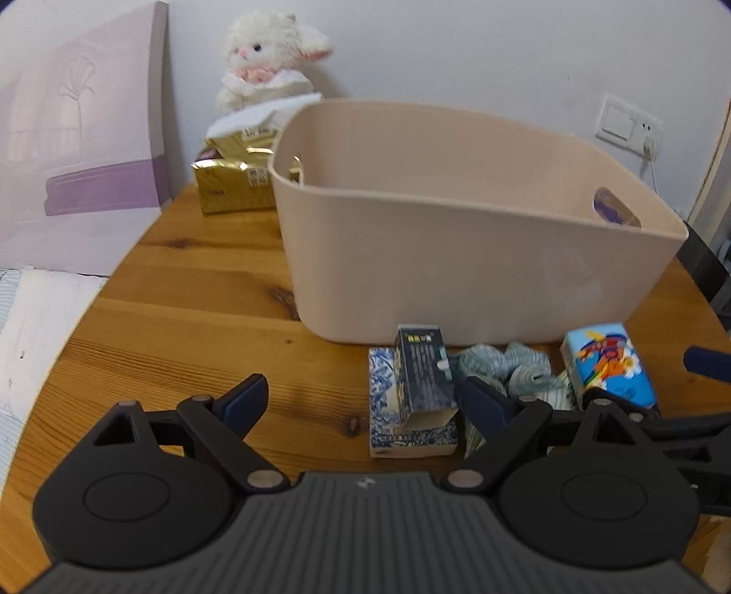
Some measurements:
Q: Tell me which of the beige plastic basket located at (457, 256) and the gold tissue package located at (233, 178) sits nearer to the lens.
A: The beige plastic basket
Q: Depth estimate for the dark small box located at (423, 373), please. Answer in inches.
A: 6.5 inches
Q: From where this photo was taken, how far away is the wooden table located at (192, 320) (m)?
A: 0.241 meters
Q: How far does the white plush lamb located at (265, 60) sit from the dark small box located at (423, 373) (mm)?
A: 442 millimeters
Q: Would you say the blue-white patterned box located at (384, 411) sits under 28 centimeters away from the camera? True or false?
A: True
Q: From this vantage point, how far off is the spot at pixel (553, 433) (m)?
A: 0.084 meters
